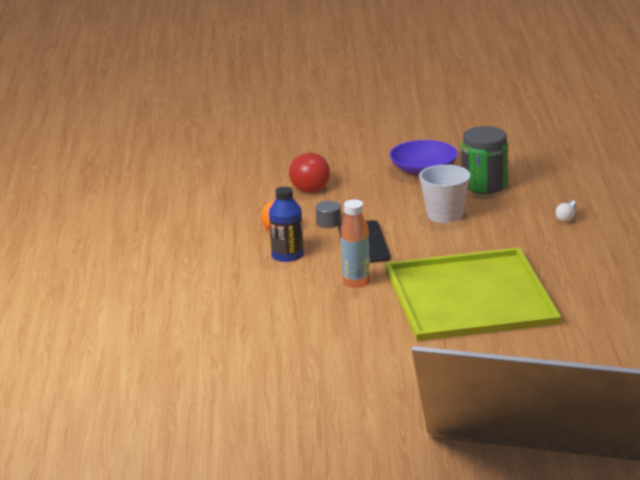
### How far away from the viewer does the bowl at (422, 155) sit? Use a full sentence.
From where the picture was taken, the bowl at (422, 155) is about 3.50 metres away.

### The cylinder at (328, 214) or point (555, 405), which one's closer? Use a full sentence.
Comparing point (555, 405) with the cylinder at (328, 214), the nearer to the camera is point (555, 405).

### Which sits in front relative to the camera, point (275, 137) or the laptop at (530, 402)? Use a full sentence.
Between point (275, 137) and the laptop at (530, 402), the one that comes first in depth is the laptop at (530, 402).

### How much farther off is point (190, 348) than point (603, 388)? Use a full sentence.
Depth-wise, point (190, 348) exceeds point (603, 388) by 0.45 metres.

### At what distance from the camera does the bottle at (355, 246) appear? Use a full sentence.
The distance from the camera to the bottle at (355, 246) is 3.01 metres.

